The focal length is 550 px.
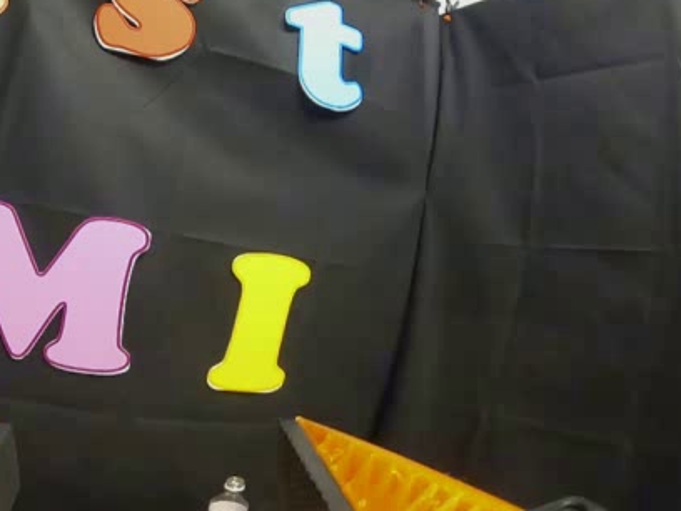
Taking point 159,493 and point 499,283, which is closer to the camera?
point 159,493

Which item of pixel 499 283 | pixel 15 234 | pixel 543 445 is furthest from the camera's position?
pixel 499 283

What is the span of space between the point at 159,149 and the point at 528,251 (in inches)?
29.19

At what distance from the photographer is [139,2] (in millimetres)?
883

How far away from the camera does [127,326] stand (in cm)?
87.4

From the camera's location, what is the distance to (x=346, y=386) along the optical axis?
1.116 metres

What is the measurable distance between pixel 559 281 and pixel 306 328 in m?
0.505

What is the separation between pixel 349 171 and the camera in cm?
113.0

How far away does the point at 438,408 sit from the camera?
1.076 metres

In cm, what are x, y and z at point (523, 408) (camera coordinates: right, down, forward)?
(36.6, 32.3, 93.9)

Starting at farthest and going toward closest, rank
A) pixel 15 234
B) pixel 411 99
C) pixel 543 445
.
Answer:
1. pixel 411 99
2. pixel 543 445
3. pixel 15 234

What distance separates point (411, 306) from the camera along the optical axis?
47.29 inches

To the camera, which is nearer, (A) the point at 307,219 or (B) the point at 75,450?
(B) the point at 75,450

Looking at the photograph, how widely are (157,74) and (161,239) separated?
361 millimetres

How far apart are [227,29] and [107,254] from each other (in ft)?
1.889

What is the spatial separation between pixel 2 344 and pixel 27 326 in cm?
5.9

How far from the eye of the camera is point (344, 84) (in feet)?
3.669

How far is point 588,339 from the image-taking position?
2.887 ft

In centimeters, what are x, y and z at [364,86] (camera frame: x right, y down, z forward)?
(7.2, -42.2, 115.9)

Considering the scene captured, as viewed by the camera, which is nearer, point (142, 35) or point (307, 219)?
point (142, 35)

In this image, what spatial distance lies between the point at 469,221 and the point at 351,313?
1.087ft

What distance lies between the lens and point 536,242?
1004 millimetres

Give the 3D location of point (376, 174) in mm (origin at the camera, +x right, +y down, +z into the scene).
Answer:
(83, -196, 1168)
